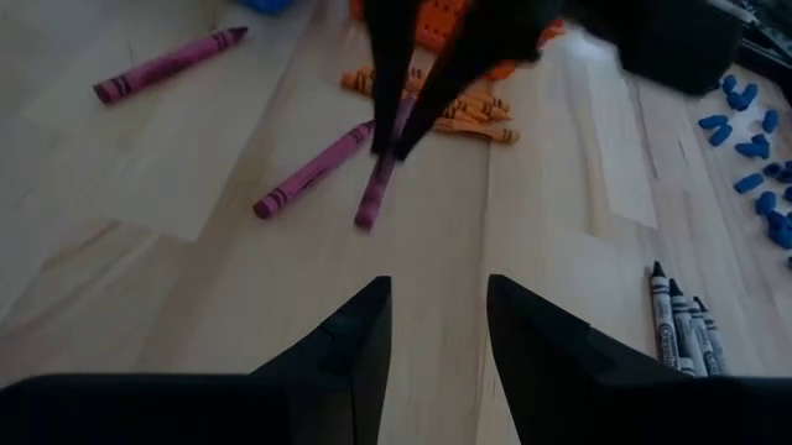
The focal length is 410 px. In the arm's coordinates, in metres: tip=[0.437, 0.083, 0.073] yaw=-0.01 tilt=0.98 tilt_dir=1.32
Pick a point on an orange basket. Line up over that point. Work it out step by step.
Orange basket: at (436, 26)
Where the gripper would land: (362, 363)
Gap right in the picture ~ 0.033 m
Gap up in the picture ~ 0.221 m
Picture right, in the arm's axes = (cos(yaw), sin(yaw)) = (cos(-0.01), sin(-0.01)) = (1.000, -0.010)
Picture up, in the arm's axes = (-sin(yaw), cos(yaw)) = (0.010, 1.000)
Move = gap right * picture right + gap up * picture up = 0.033 * (1.000, -0.010) + 0.221 * (0.010, 1.000) = (0.035, 0.221) m
Goal = tip + move = (0.437, 0.083) + (0.035, 0.221) = (0.472, 0.304) m
Distance to move = sqrt(0.035**2 + 0.221**2) = 0.224 m
Lined up already (within 0.02 m)? 0.224 >= 0.02, so no
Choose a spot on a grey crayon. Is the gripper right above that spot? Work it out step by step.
Grey crayon: at (713, 333)
Where the gripper would land: (362, 363)
Gap right in the picture ~ 0.212 m
Gap up in the picture ~ 0.032 m
Picture right, in the arm's axes = (cos(yaw), sin(yaw)) = (cos(-0.01), sin(-0.01)) = (1.000, -0.010)
Picture up, in the arm's axes = (-sin(yaw), cos(yaw)) = (0.010, 1.000)
Move = gap right * picture right + gap up * picture up = 0.212 * (1.000, -0.010) + 0.032 * (0.010, 1.000) = (0.212, 0.030) m
Goal = tip + move = (0.437, 0.083) + (0.212, 0.030) = (0.649, 0.113) m
Distance to move = sqrt(0.212**2 + 0.030**2) = 0.214 m
Lined up (within 0.02 m)? 0.214 >= 0.02, so no
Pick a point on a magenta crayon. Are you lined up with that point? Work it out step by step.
Magenta crayon: at (163, 67)
Where the gripper would land: (362, 363)
Gap right in the picture ~ -0.116 m
Gap up in the picture ~ 0.138 m
Picture right, in the arm's axes = (cos(yaw), sin(yaw)) = (cos(-0.01), sin(-0.01)) = (1.000, -0.010)
Picture up, in the arm's axes = (-sin(yaw), cos(yaw)) = (0.010, 1.000)
Move = gap right * picture right + gap up * picture up = -0.116 * (1.000, -0.010) + 0.138 * (0.010, 1.000) = (-0.115, 0.139) m
Goal = tip + move = (0.437, 0.083) + (-0.115, 0.139) = (0.322, 0.222) m
Distance to move = sqrt((-0.115)**2 + 0.139**2) = 0.180 m
Lined up (within 0.02 m)? 0.180 >= 0.02, so no
